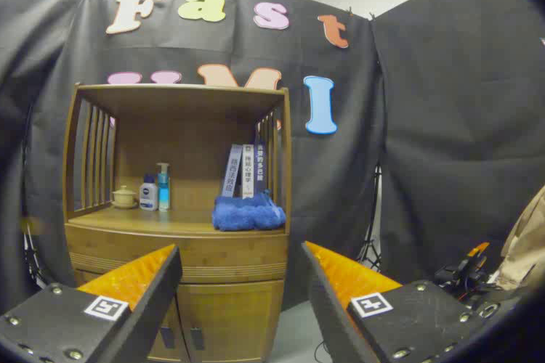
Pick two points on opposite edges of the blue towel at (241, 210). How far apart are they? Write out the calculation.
Actual size ≈ 17.4 cm
Edge pixels: (212, 212), (282, 209)
Apparent size = √((282 − 212)² + (212 − 209)²) = 70 px
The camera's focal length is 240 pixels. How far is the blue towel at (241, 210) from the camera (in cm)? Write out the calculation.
Distance = focal length × actual size ÷ apparent size = 240 × 17.4 ÷ 70 = 59.7 cm
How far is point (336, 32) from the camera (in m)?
1.160
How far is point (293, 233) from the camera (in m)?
1.074
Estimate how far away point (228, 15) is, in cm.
98.5
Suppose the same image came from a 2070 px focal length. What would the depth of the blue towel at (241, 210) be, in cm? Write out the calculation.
Distance = focal length × actual size ÷ apparent size = 2070 × 17.4 ÷ 70 = 514.5 cm
